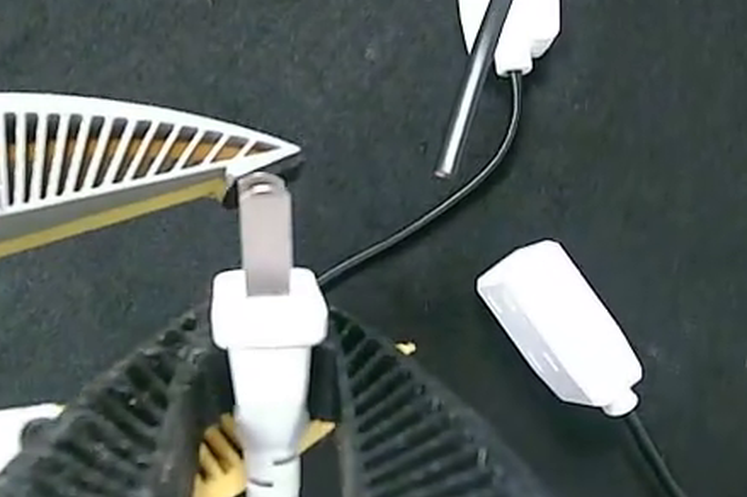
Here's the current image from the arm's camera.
* **approx. length of the white plug at pixel [552, 314]:** 55mm
* **the white plug at pixel [552, 314] range from camera:** 221mm
